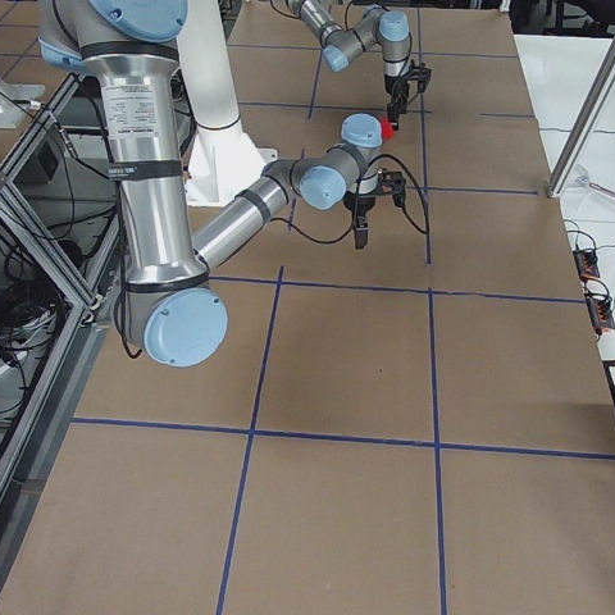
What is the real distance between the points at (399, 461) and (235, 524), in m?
0.347
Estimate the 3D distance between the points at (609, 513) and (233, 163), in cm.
122.7
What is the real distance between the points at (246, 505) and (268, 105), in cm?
135.4
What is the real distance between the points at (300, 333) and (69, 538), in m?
0.619
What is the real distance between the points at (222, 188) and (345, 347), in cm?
61.9
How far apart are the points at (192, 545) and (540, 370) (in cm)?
83.1
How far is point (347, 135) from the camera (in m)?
0.875
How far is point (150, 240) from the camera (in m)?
0.633
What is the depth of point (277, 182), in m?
0.922
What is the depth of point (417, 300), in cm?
122.3
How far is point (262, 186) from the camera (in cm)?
91.0
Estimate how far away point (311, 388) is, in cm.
108.0
